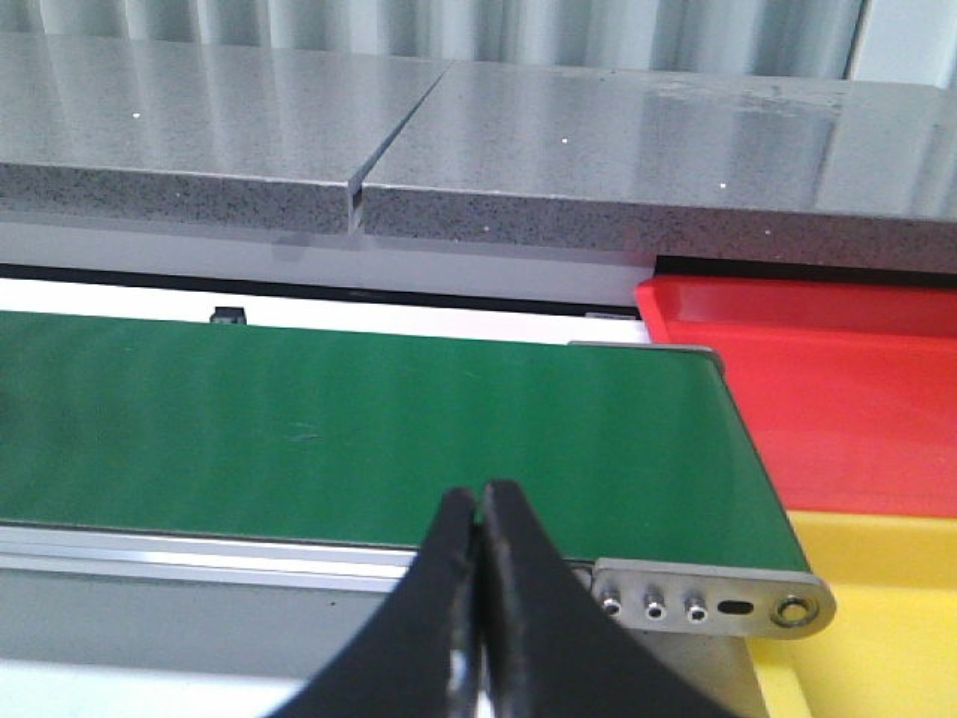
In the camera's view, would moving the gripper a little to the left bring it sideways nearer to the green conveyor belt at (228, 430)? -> Yes
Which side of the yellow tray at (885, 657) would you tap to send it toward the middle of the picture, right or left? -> Right
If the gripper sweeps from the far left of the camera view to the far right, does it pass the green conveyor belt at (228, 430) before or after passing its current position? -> Before
